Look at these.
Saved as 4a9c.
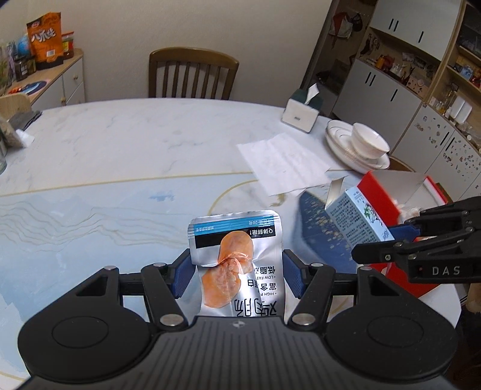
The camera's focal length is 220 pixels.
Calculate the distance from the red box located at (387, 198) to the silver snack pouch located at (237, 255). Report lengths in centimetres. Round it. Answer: They're about 25 cm apart.
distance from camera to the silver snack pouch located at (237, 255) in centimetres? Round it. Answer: Approximately 13 cm.
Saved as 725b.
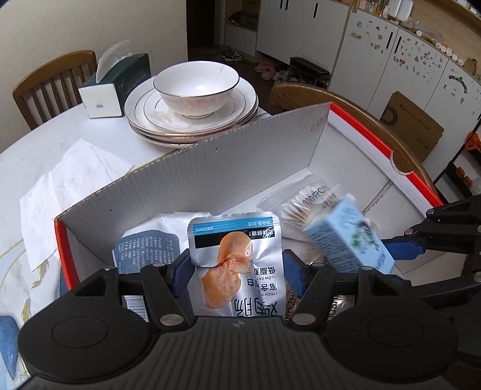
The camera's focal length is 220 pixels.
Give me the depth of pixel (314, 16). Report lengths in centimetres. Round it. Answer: Looks like 123 cm.
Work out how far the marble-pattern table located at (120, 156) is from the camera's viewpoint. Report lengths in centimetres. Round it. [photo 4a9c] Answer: Roughly 33 cm from the viewpoint.
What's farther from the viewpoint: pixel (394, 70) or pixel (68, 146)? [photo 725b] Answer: The farther one is pixel (394, 70).
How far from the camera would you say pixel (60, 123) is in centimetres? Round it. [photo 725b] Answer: 32 cm or so.
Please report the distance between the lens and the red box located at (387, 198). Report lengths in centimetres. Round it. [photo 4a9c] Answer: 26 cm or so.
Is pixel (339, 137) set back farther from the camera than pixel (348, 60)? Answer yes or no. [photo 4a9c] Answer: no
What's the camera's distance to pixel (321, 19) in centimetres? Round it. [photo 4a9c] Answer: Its depth is about 93 cm.
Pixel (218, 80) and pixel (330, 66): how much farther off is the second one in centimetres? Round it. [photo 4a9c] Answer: 136 cm behind.
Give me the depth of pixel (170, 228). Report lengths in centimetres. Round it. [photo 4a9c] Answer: It's 27 cm away.
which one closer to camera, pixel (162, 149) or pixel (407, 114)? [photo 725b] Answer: Pixel (162, 149) is closer.
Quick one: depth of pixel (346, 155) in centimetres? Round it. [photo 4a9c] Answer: It's 46 cm away.
